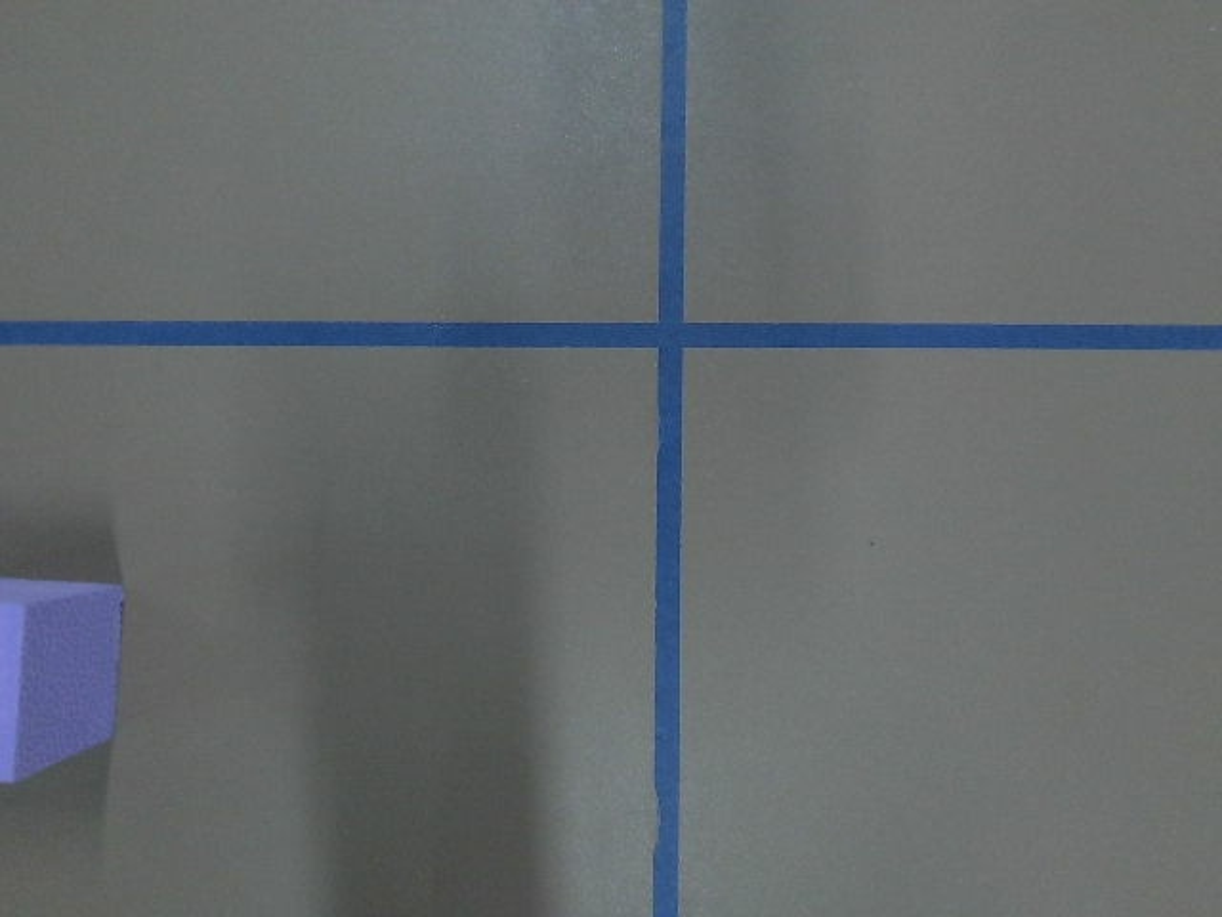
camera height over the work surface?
0.358 m

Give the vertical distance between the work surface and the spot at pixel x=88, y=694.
0.022 m

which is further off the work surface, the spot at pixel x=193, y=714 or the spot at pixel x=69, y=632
the spot at pixel x=69, y=632

